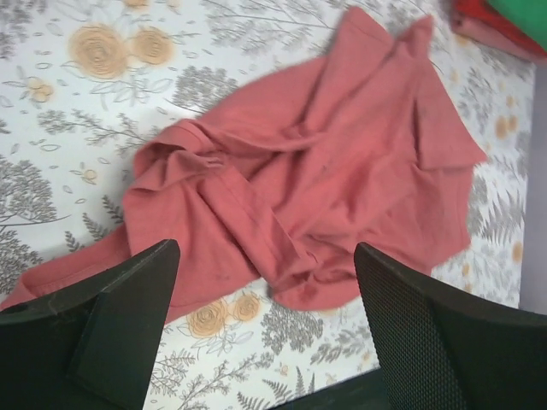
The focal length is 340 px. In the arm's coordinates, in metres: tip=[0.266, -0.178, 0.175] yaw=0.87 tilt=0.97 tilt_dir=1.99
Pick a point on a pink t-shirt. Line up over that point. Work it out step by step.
Pink t-shirt: pixel (344, 149)
Spot straight below the gripper: (176, 225)
Error right in the picture ≈ 0.200 m
Error up in the picture ≈ 0.075 m
Picture right, in the arm's axes = (cos(yaw), sin(yaw)) = (cos(0.87), sin(0.87)) = (0.645, 0.764)
Picture up, in the arm's axes = (-sin(yaw), cos(yaw)) = (-0.764, 0.645)
Move = error right × picture right + error up × picture up = 0.200 × (0.645, 0.764) + 0.075 × (-0.764, 0.645) = (0.072, 0.201) m
Goal = tip + move = (0.266, -0.178) + (0.072, 0.201) = (0.338, 0.023) m
Length of the move = √(0.072² + 0.201²) = 0.214 m
Lined up before moving (within 0.02 m)? 0.214 ≥ 0.02, so no
